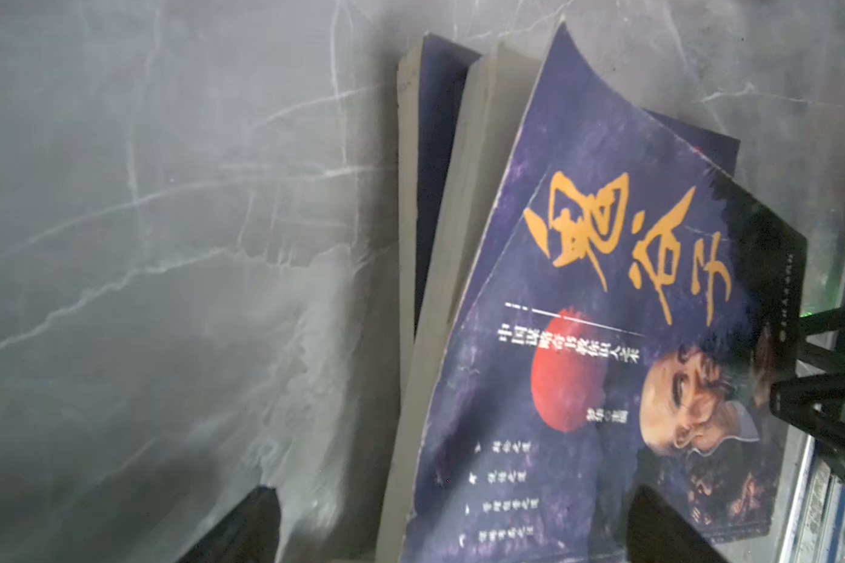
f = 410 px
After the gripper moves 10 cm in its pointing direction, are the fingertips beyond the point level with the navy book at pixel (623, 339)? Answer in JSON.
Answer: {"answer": true}
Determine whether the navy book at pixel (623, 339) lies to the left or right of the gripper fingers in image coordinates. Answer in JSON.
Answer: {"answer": "right"}
